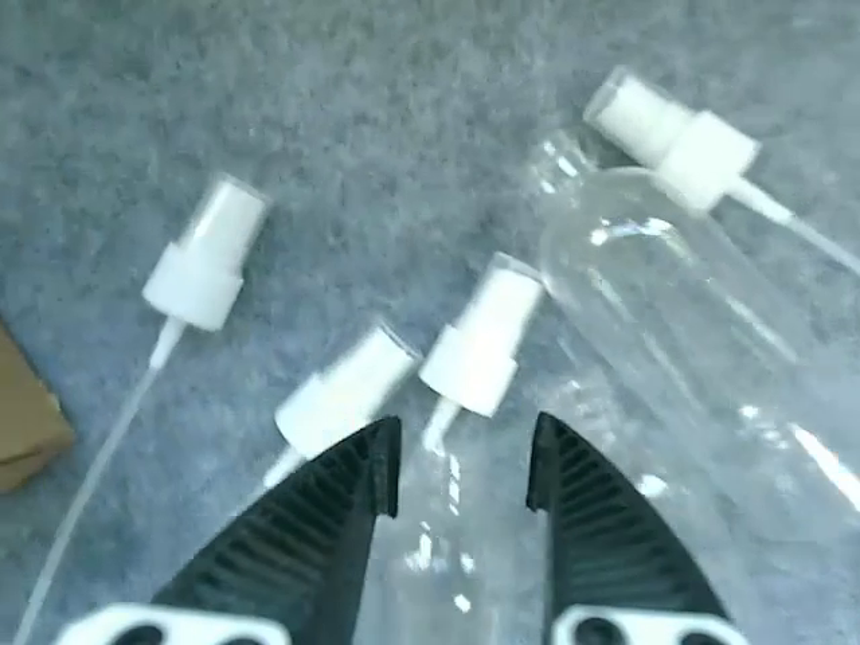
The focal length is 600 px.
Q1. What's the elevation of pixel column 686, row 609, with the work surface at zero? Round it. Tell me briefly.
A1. It's 10 cm up.

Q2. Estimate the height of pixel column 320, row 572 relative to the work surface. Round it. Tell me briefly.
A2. Its height is 9 cm.

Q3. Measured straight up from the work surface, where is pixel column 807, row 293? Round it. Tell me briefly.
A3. Its height is 0 cm.

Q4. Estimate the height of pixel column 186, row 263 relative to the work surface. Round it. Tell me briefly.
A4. It's 2 cm up.

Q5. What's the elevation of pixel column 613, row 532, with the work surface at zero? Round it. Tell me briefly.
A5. Its height is 8 cm.

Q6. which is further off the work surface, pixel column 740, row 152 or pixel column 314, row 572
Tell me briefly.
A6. It's pixel column 314, row 572.

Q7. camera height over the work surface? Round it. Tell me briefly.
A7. The camera is at 18 cm.

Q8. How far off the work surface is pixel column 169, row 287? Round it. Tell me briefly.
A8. It's 2 cm up.

